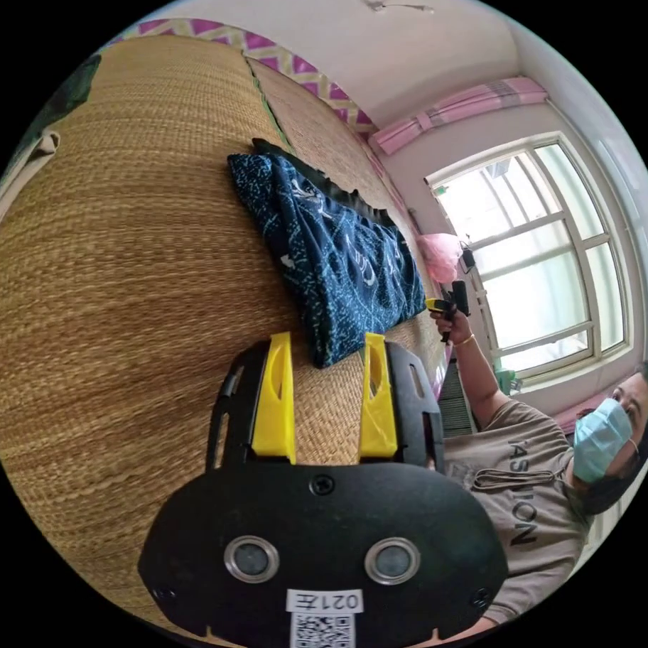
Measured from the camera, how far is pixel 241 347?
146mm

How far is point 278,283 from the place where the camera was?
0.625 ft

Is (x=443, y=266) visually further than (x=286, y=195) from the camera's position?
Yes

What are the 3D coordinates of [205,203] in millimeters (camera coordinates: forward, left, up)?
(147, 109, 111)

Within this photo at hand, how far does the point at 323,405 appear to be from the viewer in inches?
7.60

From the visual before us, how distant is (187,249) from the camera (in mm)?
129

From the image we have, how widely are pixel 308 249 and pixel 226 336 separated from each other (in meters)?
0.101

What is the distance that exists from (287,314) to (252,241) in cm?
7.9

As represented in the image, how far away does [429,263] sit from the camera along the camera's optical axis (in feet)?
3.233

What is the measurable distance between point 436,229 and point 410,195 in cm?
36.2

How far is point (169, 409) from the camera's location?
9.5cm

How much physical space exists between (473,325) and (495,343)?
273mm

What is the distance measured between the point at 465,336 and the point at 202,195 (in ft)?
2.046

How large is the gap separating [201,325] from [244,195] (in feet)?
0.447

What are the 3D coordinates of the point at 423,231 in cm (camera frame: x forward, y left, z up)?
(140.0, -79.4, 74.6)

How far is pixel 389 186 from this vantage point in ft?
3.660

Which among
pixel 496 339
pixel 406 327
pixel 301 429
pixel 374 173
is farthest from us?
pixel 496 339

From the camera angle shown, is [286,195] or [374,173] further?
[374,173]

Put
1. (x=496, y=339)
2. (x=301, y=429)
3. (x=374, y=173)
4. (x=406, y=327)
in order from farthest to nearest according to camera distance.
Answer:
(x=496, y=339), (x=374, y=173), (x=406, y=327), (x=301, y=429)

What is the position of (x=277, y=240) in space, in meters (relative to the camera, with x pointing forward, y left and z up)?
(0.176, 0.044, 0.078)

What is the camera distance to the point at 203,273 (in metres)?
0.136

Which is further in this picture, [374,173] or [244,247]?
[374,173]

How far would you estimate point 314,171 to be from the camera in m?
0.325
